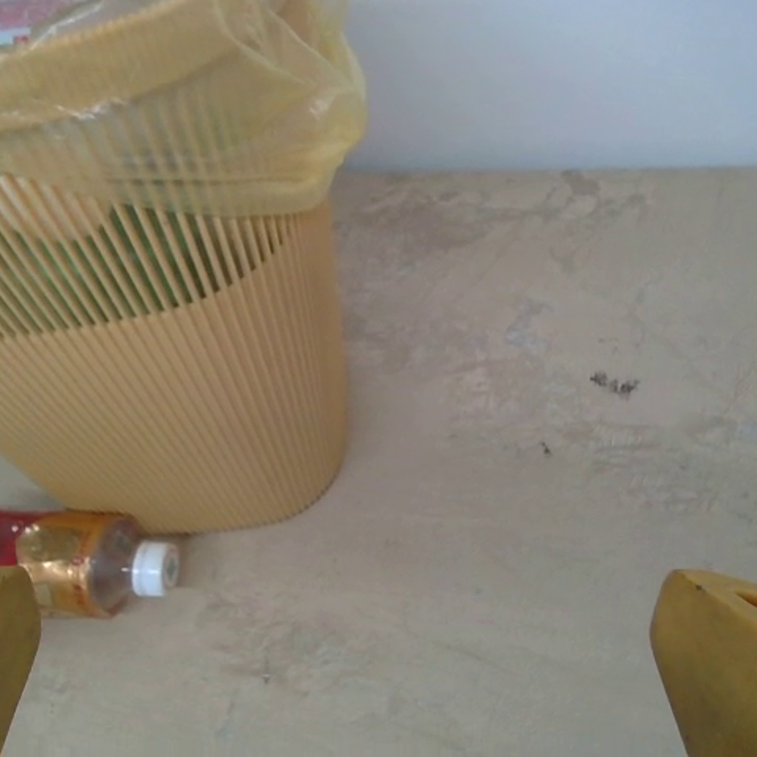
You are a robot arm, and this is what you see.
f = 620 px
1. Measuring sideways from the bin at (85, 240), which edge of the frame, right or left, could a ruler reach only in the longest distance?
right
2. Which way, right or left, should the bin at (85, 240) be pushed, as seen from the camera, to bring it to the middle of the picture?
right
